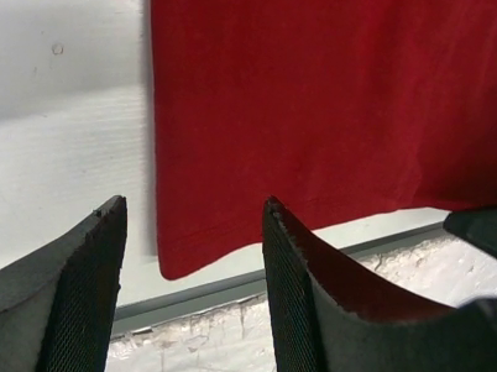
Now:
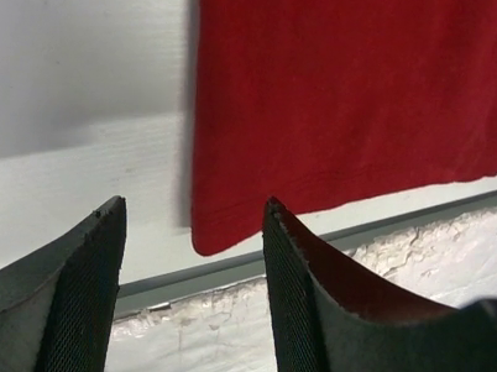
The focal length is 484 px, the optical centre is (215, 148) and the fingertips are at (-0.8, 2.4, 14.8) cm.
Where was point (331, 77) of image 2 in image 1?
[273, 121]
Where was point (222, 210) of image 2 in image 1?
[184, 238]
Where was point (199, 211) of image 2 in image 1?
[163, 239]
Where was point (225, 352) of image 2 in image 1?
out of view
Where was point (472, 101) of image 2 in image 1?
[402, 140]
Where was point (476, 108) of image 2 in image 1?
[406, 145]
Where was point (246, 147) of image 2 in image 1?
[202, 181]
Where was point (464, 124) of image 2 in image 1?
[396, 159]
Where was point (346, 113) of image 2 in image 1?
[290, 152]
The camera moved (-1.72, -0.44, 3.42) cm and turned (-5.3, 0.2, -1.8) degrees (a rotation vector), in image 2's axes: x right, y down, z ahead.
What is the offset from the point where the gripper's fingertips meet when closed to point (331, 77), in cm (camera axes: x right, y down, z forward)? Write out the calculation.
In image 1: (273, 121)
Lens distortion: small
Without the rotation = (273, 121) rotated by (5.3, -0.2, 1.8) degrees = (273, 78)
Shift in x = 273 − 331 = -58 px
Pixels from centre = 273 − 215 = 58 px
Depth = (focal length × move right − pixels from centre × move ahead) / shift = (484 × (-1.72) − 58 × 3.42) / (-58) = (-832.48 − 198.36) / (-58) = -1030.84 / (-58) = 17.8 cm
Right of the camera = (x − centre x) × depth / focal length = (331 − 215) × 17.8 / 484 = 4.3 cm
Down from the camera = (y − centre y) × depth / focal length = (77 − 148) × 17.8 / 484 = -2.6 cm
From the fingertips = (right, down, depth) − fingertips = (4.3, -2.6, 17.8) − (-0.8, 2.4, 14.8) = (5.1, -5.0, 3.0) cm
Would closing now pinch that exact spot? no
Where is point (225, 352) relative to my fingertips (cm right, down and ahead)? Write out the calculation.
In image 1: out of view, so can't triangulate
Depth by eye ≈ 29.5 cm
Right of the camera = (x − centre x) × depth / focal length = (225 − 215) × 29.5 / 484 = 0.6 cm
Down from the camera = (y − centre y) × depth / focal length = (352 − 148) × 29.5 / 484 = 12.4 cm
From the fingertips = (right, down, depth) − fingertips = (0.6, 12.4, 29.5) − (-0.8, 2.4, 14.8) = (1.4, 10.0, 14.7) cm
Would closing now pinch that exact spot? no
